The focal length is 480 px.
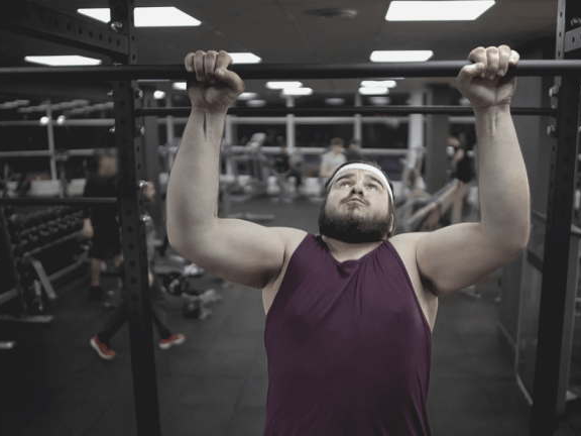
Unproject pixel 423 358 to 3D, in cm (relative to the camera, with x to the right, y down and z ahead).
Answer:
(29, 30, 103)

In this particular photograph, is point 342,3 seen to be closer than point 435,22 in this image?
Yes

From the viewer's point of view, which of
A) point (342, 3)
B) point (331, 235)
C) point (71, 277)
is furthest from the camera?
point (71, 277)

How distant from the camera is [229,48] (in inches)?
163

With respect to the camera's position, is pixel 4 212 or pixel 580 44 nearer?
pixel 580 44

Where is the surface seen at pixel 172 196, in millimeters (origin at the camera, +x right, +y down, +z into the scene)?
(-250, -46, 1059)

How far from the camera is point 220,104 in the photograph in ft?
3.52

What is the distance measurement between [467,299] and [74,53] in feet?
13.0

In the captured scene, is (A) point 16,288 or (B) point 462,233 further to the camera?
(A) point 16,288

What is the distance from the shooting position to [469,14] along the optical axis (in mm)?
2865

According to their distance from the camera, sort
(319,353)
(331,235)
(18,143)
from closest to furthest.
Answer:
(319,353) < (331,235) < (18,143)

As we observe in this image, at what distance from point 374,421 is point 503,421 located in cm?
185

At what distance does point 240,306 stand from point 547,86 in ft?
9.56

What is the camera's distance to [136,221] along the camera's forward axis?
1.58m

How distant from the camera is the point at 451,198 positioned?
4.79m

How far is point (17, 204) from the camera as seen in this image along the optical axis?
171cm

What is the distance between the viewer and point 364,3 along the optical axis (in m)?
2.62

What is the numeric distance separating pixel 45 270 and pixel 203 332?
93.4 inches

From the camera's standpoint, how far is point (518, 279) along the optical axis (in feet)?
10.3

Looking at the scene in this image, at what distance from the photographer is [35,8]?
1165 mm

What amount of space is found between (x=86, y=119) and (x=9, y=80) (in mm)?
10040

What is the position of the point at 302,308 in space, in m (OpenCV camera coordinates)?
(0.03, 0.19, 1.04)

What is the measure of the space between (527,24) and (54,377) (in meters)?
3.76
